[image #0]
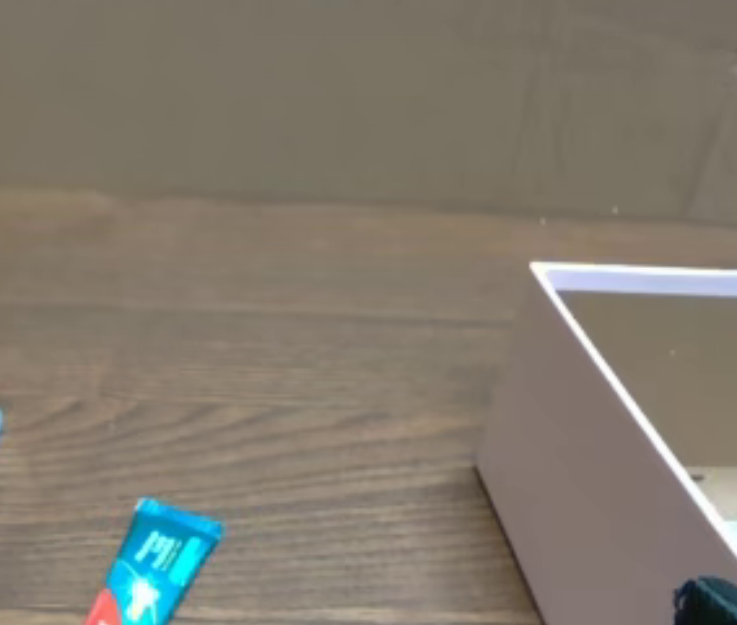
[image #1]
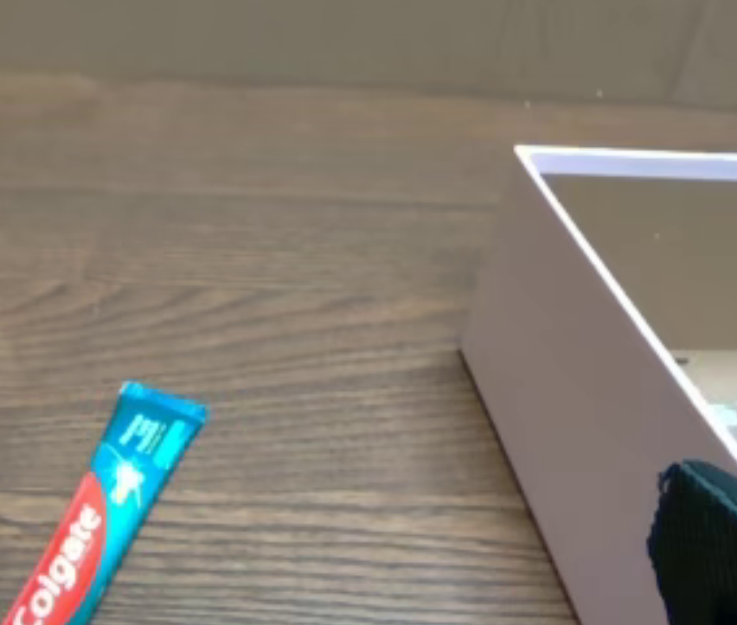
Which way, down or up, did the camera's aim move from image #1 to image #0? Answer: up
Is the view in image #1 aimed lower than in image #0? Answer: yes
